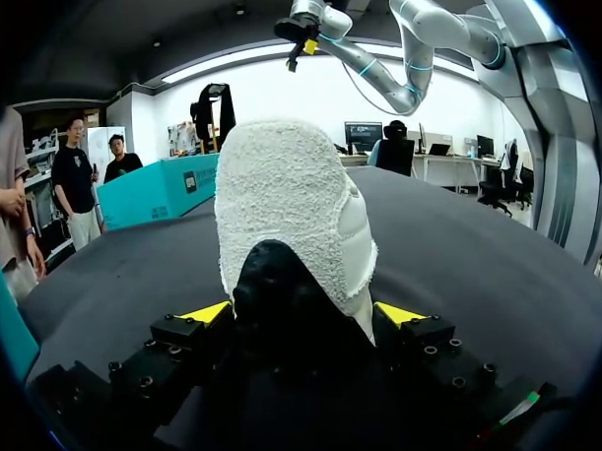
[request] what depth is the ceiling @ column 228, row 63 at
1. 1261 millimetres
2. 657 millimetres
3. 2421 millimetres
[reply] 3.
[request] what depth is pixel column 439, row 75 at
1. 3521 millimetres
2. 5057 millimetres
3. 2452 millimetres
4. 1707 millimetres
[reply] 3.
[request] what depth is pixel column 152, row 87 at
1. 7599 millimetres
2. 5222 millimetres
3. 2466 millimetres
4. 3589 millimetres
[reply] 3.
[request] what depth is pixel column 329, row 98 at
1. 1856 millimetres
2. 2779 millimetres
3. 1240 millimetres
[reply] 2.
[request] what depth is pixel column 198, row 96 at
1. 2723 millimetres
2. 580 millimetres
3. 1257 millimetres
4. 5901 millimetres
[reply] 1.
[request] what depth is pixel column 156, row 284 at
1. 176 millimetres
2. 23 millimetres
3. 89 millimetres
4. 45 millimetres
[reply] 1.
